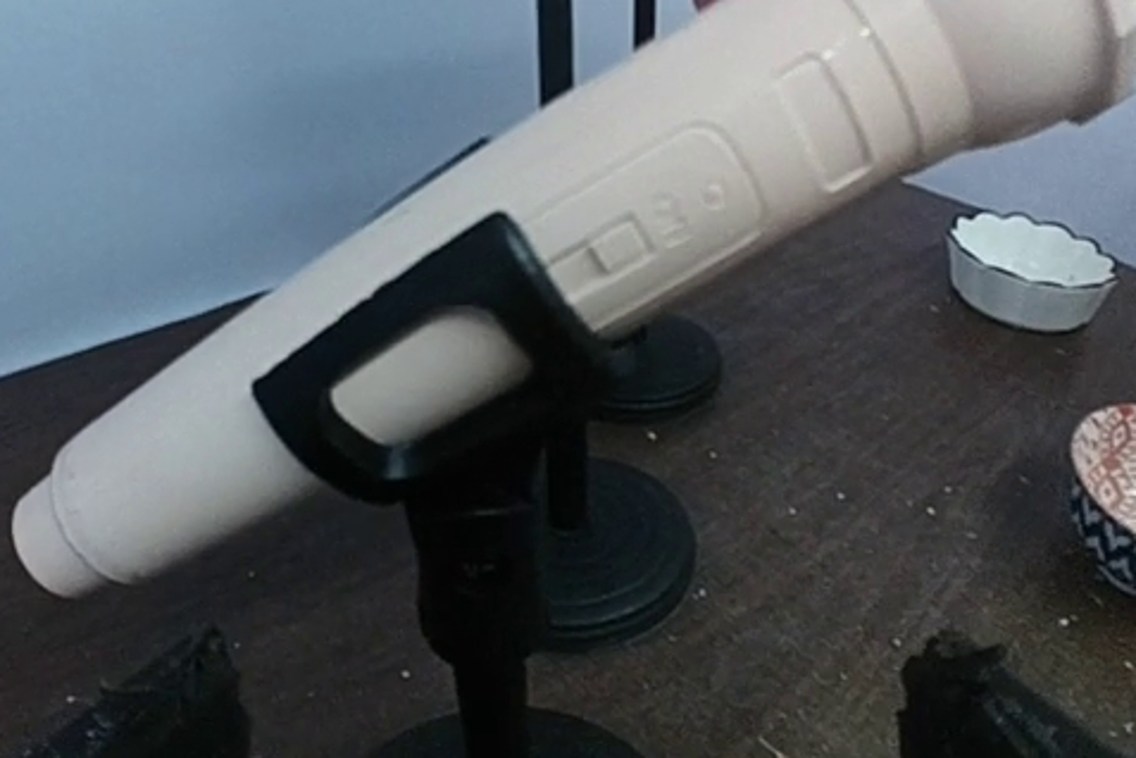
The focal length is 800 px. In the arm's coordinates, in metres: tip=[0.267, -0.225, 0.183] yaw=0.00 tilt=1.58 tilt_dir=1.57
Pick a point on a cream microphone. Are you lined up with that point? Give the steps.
Cream microphone: at (689, 177)
Going straight down, the gripper lands: below the image
Gap right in the image ≈ 0.013 m
Gap up in the image ≈ 0.029 m
Image right, in the arm's axes = (cos(yaw), sin(yaw)) = (cos(0.00), sin(0.00)) = (1.000, 0.000)
Image up, in the arm's axes = (-sin(yaw), cos(yaw)) = (0.000, 1.000)
Move = gap right · image right + gap up · image up = 0.013 · (1.000, 0.000) + 0.029 · (0.000, 1.000) = (0.013, 0.029) m
New position = tip + move = (0.267, -0.225) + (0.013, 0.029) = (0.280, -0.196) m
Length of the move = √(0.013² + 0.029²) = 0.032 m
Lined up (within 0.02 m)? 0.032 ≥ 0.02, so no
